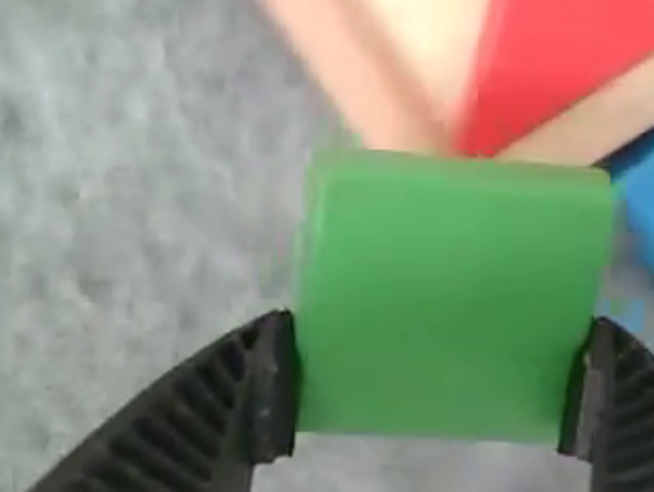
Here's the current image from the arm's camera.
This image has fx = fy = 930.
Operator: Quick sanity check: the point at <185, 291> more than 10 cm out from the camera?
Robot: Yes.
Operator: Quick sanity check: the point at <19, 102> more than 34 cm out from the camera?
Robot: No.
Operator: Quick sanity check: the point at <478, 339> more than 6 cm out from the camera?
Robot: Yes.
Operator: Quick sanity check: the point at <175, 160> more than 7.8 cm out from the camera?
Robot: Yes.
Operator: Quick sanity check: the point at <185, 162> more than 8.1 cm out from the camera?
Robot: Yes.
